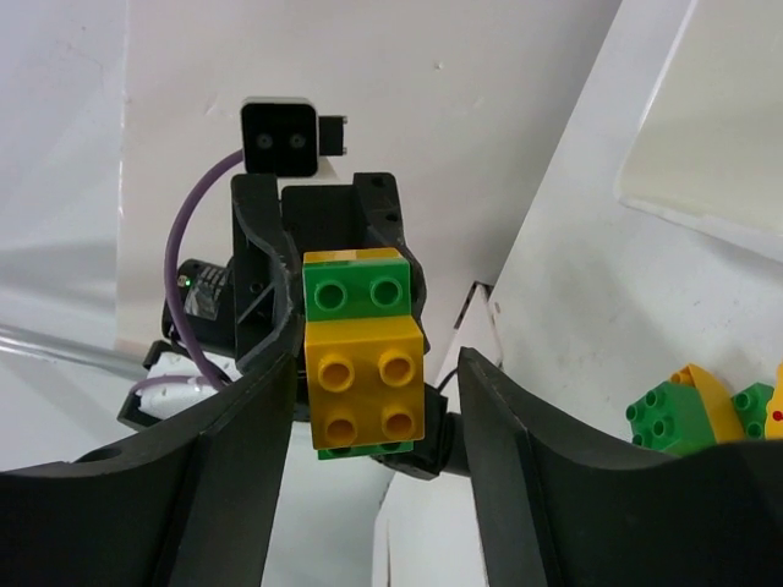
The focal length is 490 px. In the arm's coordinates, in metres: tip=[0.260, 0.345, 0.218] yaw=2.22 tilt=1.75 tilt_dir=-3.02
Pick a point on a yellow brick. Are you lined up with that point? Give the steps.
Yellow brick: pixel (365, 363)
Spot straight below the gripper: right of the image
Gap right in the image ~ 0.006 m, after correcting for the viewing angle (in raw pixels, the point is left of the landing spot)
Gap up in the image ~ -0.018 m
Image right, in the arm's axes = (cos(yaw), sin(yaw)) = (cos(2.22), sin(2.22)) = (-0.605, 0.797)
Image up, in the arm's axes = (-sin(yaw), cos(yaw)) = (-0.797, -0.605)
Move = gap right * image right + gap up * image up = 0.006 * (-0.605, 0.797) + (-0.018) * (-0.797, -0.605) = (0.011, 0.016) m
Goal = tip + move = (0.260, 0.345) + (0.011, 0.016) = (0.271, 0.361) m
Length of the move = sqrt(0.011**2 + 0.016**2) = 0.019 m
Lined up (within 0.02 m)? 0.019 < 0.02, so yes
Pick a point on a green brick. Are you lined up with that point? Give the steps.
Green brick: pixel (669, 422)
Spot straight below the gripper: right of the image
Gap right in the image ~ -0.013 m
Gap up in the image ~ 0.060 m
Image right, in the arm's axes = (cos(yaw), sin(yaw)) = (cos(2.22), sin(2.22)) = (-0.605, 0.797)
Image up, in the arm's axes = (-sin(yaw), cos(yaw)) = (-0.797, -0.605)
Move = gap right * image right + gap up * image up = -0.013 * (-0.605, 0.797) + 0.060 * (-0.797, -0.605) = (-0.040, -0.047) m
Goal = tip + move = (0.260, 0.345) + (-0.040, -0.047) = (0.220, 0.298) m
Length of the move = sqrt((-0.040)**2 + (-0.047)**2) = 0.062 m
Lined up (within 0.02 m)? 0.062 >= 0.02, so no
